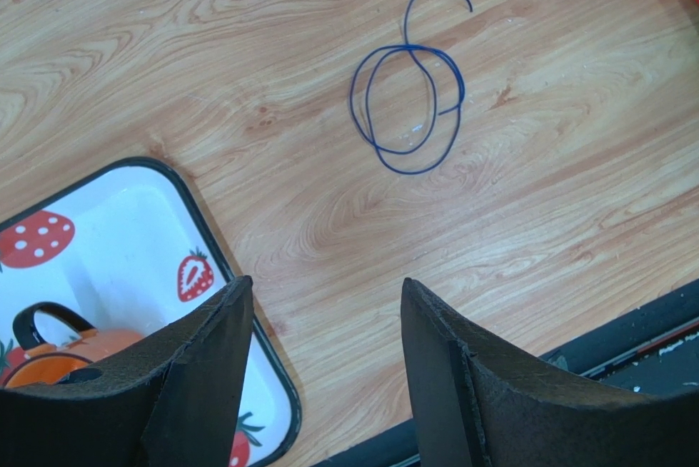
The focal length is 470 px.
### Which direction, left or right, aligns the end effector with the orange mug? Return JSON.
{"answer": "left"}

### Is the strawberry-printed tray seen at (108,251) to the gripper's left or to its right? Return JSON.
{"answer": "left"}

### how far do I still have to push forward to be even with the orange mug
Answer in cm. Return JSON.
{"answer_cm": 4.2}

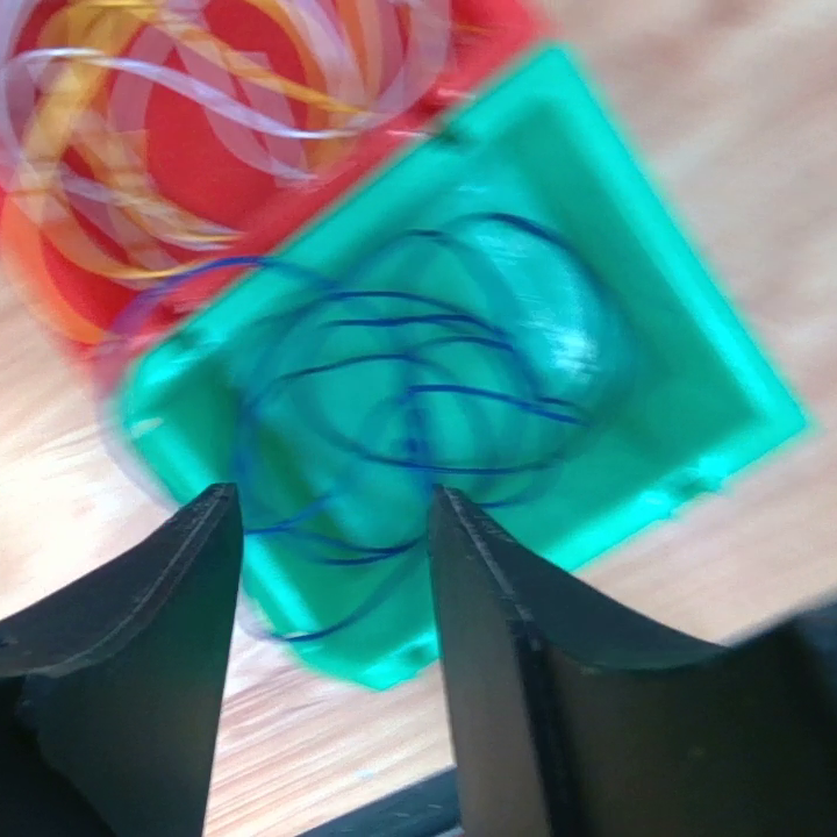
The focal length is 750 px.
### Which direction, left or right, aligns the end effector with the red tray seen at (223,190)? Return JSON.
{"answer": "left"}

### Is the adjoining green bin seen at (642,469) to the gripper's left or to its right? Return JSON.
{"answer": "right"}

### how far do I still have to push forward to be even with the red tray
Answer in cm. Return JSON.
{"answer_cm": 15.9}

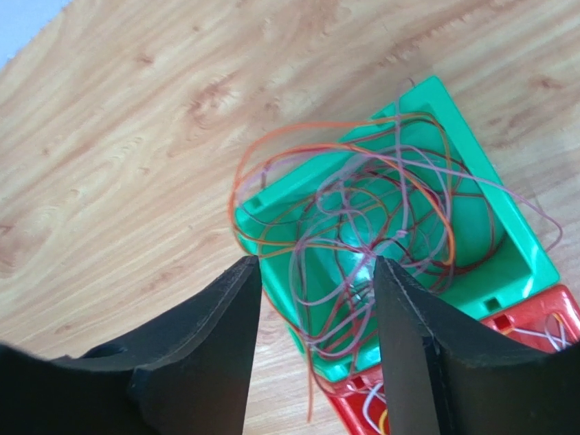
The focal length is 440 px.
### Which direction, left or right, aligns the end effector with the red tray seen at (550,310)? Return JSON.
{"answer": "right"}

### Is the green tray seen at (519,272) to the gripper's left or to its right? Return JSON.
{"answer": "right"}

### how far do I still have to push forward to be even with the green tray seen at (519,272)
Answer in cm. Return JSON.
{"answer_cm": 4.2}

